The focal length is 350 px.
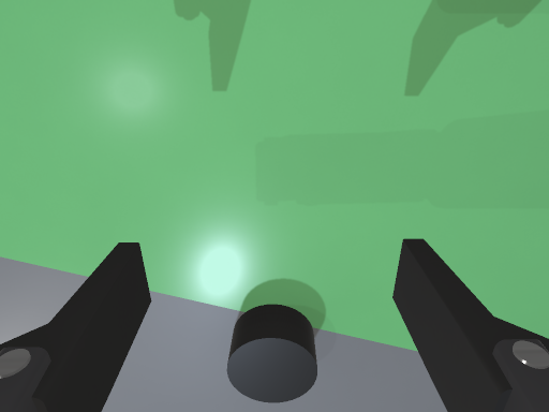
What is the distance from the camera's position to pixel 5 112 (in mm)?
134

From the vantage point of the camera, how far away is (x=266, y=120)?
5.24 inches

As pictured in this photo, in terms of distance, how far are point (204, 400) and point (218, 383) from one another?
1.7 centimetres

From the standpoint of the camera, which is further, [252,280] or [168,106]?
[252,280]

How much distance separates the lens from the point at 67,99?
0.132 metres

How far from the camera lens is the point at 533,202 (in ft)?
0.474

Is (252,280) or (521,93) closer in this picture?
(521,93)

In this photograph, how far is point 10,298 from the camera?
17.3cm

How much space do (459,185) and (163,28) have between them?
128mm

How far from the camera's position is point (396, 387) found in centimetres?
19.3

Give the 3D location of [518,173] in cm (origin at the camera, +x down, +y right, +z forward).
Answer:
(-1.3, 9.8, 13.9)

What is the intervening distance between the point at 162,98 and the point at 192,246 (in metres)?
0.065

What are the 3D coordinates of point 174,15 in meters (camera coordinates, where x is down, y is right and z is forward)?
(-0.065, -0.034, 0.119)

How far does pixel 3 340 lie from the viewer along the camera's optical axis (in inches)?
7.28

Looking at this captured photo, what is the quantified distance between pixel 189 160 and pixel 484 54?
0.377 feet

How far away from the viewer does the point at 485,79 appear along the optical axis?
125 millimetres

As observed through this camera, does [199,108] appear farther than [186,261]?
No

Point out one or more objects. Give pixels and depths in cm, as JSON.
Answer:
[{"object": "cylinder", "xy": [272, 354], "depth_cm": 15.4}]
